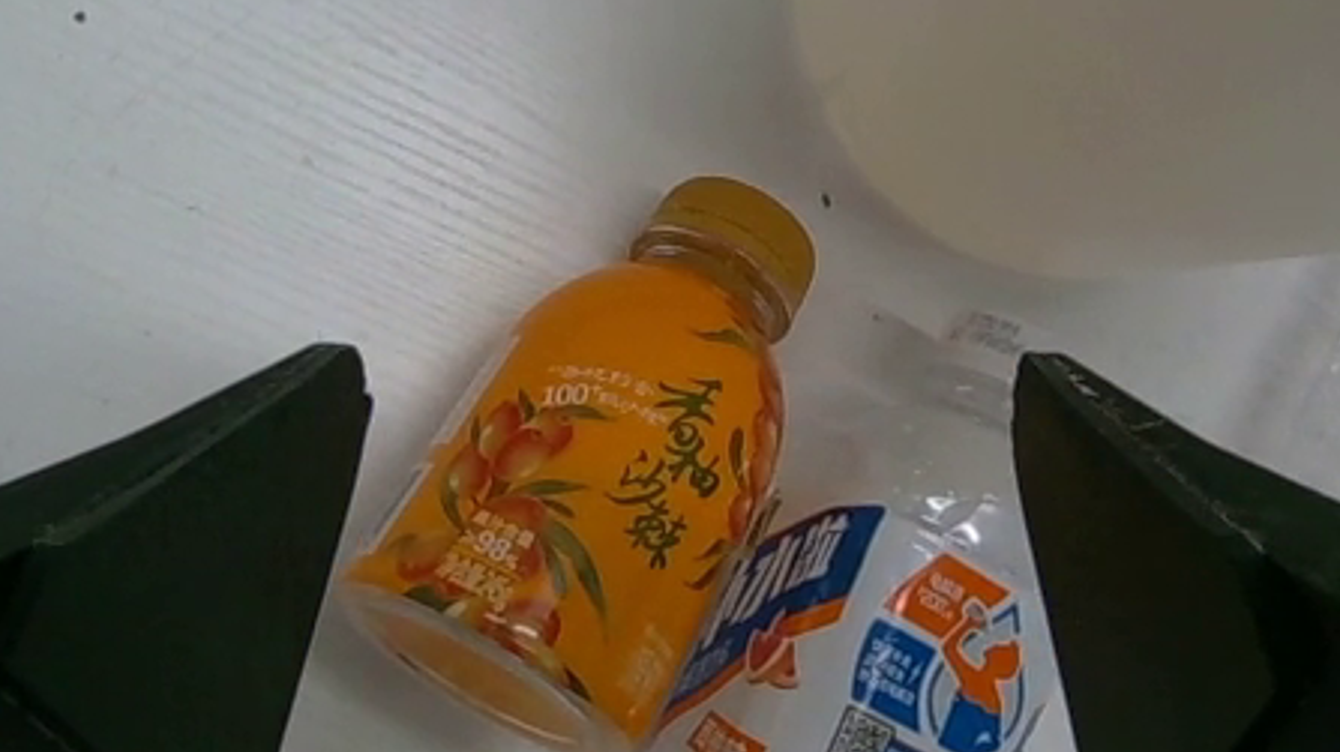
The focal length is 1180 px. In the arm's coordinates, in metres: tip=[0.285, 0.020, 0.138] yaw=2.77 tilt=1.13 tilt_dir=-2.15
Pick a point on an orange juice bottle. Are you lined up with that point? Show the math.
Orange juice bottle: pixel (550, 564)
Going straight down, the gripper lands at: (545, 408)
Error right in the image ~ -0.002 m
Error up in the image ~ -0.026 m
Image right, in the arm's axes = (cos(yaw), sin(yaw)) = (cos(2.77), sin(2.77)) = (-0.932, 0.363)
Image up, in the arm's axes = (-sin(yaw), cos(yaw)) = (-0.363, -0.932)
Move = error right * image right + error up * image up = -0.002 * (-0.932, 0.363) + (-0.026) * (-0.363, -0.932) = (0.011, 0.024) m
New position = tip + move = (0.285, 0.020) + (0.011, 0.024) = (0.296, 0.044) m
Distance to move = sqrt(0.011**2 + 0.024**2) = 0.026 m
Lined up (within 0.02 m)? 0.026 >= 0.02, so no
